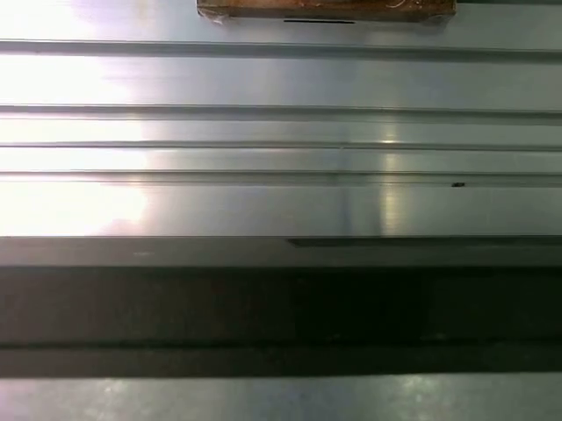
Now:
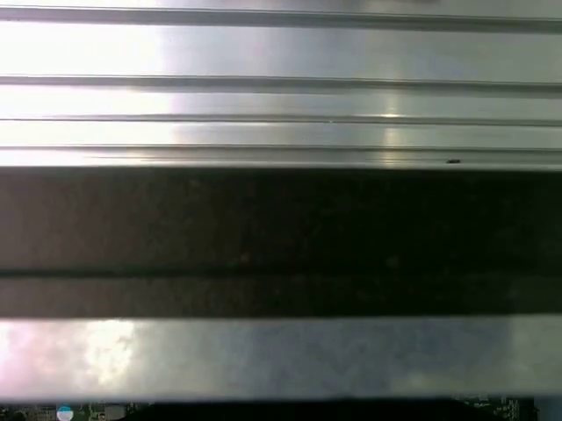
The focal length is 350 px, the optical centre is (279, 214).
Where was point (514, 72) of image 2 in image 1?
[516, 103]
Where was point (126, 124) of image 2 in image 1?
[127, 153]
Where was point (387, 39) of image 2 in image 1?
[390, 69]
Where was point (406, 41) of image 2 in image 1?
[408, 72]
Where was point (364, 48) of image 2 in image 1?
[367, 79]
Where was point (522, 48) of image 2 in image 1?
[524, 79]
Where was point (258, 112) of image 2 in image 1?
[261, 142]
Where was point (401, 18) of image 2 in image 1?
[404, 50]
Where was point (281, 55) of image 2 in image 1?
[284, 85]
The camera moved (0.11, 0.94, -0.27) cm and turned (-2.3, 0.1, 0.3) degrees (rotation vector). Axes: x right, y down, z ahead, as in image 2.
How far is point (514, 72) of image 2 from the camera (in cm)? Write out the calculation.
Same point in image 1: (516, 103)
Lens distortion: small
Corrected for the turn = (516, 103) rotated by (2.3, -0.1, -0.3) degrees = (518, 86)
Shift in y = 86 - 72 = 14 px
Pixels from centre = 86 - 214 = -128 px
Depth = (focal length · move down - pixels from centre · move ahead) / shift = (350 · 0.94 - (-128) · (-0.27)) / 14 = (329 - 34.56) / 14 = 294.44 / 14 = 21.0 cm
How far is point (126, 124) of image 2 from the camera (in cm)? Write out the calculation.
Same point in image 1: (127, 153)
Lens distortion: small
Corrected for the turn = (127, 153) rotated by (2.3, -0.1, -0.3) degrees = (125, 139)
Shift in y = 139 - 124 = 15 px
Pixels from centre = 139 - 214 = -75 px
Depth = (focal length · move down - pixels from centre · move ahead) / shift = (350 · 0.94 - (-75) · (-0.27)) / 15 = (329 - 20.25) / 15 = 308.75 / 15 = 20.6 cm
